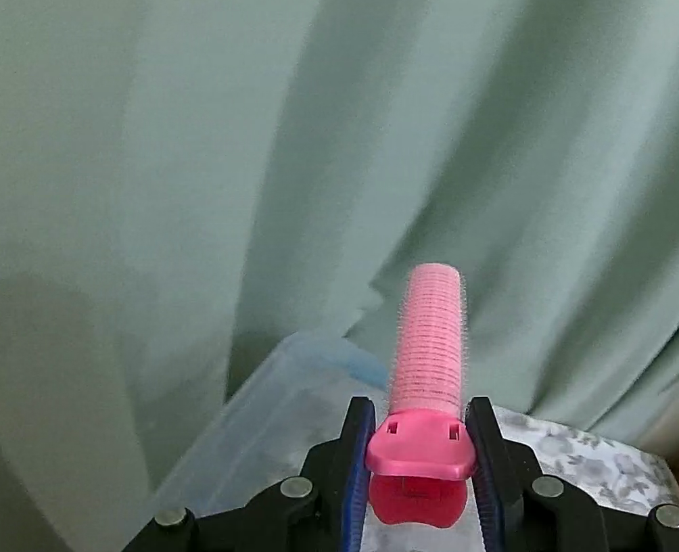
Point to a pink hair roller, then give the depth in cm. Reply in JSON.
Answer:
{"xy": [428, 358], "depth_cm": 12.1}

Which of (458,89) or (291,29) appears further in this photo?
(458,89)

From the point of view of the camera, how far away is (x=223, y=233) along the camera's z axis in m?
0.296

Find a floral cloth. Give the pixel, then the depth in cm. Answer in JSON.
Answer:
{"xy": [587, 454], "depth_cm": 51.5}

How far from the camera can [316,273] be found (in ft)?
1.511

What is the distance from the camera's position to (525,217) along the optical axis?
419 mm

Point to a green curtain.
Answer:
(281, 107)

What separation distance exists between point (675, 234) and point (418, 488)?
1.519 feet

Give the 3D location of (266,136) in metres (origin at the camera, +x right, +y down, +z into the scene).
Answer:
(-0.053, -0.095, 0.273)

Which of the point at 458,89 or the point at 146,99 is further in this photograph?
the point at 458,89

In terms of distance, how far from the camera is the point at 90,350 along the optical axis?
0.199m

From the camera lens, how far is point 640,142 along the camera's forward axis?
14.24 inches

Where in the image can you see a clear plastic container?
(276, 413)

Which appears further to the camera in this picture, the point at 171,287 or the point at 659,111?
the point at 659,111

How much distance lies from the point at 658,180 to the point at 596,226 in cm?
10.3

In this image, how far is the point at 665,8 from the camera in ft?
0.864

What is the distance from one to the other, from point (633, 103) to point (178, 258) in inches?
17.77

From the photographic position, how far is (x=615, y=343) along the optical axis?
446 millimetres

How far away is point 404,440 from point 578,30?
0.418 m

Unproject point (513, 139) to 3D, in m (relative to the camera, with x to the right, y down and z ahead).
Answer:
(0.177, -0.147, 0.393)

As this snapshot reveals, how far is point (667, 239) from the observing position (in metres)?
0.376
